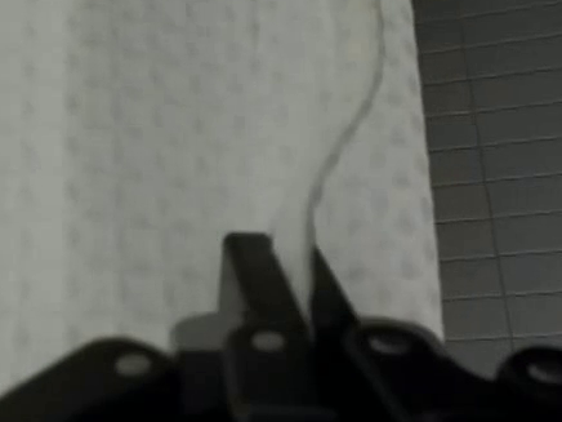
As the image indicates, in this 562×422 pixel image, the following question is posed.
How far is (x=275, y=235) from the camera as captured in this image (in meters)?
0.175

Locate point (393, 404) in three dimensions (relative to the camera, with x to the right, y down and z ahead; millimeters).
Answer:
(13, 23, 117)

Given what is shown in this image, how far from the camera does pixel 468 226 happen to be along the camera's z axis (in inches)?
74.07

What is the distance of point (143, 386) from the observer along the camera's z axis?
4.46 inches

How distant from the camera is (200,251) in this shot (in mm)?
181

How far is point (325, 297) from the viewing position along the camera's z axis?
148 millimetres

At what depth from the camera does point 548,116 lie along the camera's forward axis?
196.0cm

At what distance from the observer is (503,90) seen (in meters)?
2.005

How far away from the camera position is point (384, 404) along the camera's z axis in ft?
0.387

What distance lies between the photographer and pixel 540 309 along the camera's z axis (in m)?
1.782
